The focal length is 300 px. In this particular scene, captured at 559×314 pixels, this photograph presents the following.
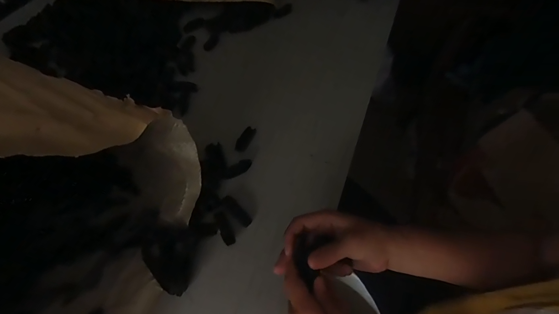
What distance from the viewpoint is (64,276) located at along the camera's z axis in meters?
0.363

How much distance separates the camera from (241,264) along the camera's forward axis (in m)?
0.385

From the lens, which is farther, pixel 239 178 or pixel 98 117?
pixel 239 178

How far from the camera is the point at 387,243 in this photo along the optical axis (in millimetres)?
325

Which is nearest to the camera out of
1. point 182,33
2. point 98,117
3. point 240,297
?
point 98,117

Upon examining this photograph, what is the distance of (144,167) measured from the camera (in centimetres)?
41.8

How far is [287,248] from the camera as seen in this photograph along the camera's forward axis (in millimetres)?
324

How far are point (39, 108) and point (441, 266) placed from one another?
43.0 centimetres

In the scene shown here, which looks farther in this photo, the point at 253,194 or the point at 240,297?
the point at 253,194

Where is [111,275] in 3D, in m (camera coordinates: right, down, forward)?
(-0.214, 0.151, 0.376)

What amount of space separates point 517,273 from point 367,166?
2.558ft

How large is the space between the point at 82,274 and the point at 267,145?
0.301 meters

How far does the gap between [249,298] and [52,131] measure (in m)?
0.277

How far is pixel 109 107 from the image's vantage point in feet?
0.925

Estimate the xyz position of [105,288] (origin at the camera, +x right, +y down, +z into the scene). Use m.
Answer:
(-0.216, 0.164, 0.368)

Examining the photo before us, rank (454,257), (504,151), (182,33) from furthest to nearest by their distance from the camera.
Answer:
(182,33) > (504,151) > (454,257)

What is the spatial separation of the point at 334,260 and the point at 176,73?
1.483ft

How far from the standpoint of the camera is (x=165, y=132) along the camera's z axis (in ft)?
1.112

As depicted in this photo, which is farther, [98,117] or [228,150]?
[228,150]

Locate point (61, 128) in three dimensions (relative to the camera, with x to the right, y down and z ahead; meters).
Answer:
(-0.179, -0.023, 0.244)

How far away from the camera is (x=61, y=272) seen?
0.365 meters

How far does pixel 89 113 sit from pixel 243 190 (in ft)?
0.751

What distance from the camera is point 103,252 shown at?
0.388 meters
